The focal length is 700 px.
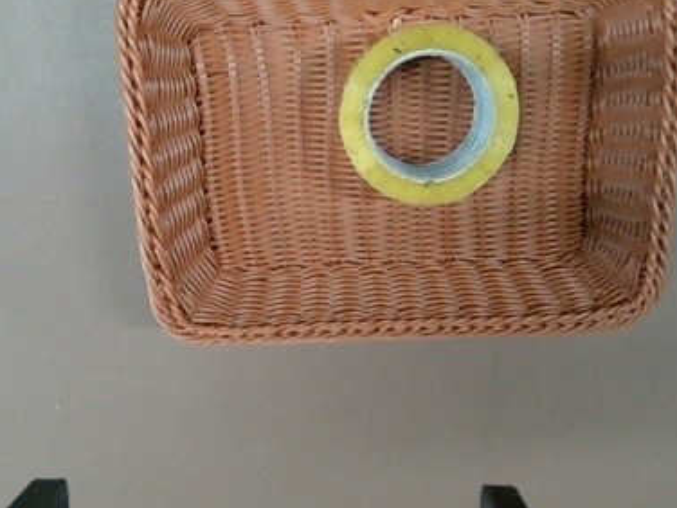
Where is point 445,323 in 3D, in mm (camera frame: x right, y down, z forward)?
(73, 48, 481)

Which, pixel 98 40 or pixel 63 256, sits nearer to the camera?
pixel 98 40

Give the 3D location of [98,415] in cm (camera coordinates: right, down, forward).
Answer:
(-19.3, 12.9, 55.3)

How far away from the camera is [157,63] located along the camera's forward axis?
44.9 cm

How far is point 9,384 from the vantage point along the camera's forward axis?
0.544m

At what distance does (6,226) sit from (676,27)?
474mm

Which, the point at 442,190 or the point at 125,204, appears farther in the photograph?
the point at 125,204

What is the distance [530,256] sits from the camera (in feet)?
1.725

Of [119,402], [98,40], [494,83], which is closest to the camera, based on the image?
[494,83]

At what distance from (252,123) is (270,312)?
0.134 metres

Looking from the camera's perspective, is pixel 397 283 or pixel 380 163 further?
pixel 397 283

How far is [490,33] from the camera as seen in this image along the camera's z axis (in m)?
0.481

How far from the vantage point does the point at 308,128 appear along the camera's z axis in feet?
1.634

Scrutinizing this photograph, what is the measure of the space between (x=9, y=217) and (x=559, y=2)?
0.416 m

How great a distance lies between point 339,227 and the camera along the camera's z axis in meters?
0.518

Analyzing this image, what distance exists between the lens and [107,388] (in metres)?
0.547

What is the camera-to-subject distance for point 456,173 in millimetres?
454

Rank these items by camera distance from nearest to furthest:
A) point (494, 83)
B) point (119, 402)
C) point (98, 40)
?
point (494, 83), point (98, 40), point (119, 402)

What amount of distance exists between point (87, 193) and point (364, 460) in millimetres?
303

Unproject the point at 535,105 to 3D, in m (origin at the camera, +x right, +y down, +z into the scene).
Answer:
(0.138, -0.104, 0.494)

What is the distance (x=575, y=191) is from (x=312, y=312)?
21.0 centimetres

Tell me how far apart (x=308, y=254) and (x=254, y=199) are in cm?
5.8

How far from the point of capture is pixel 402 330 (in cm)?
48.1
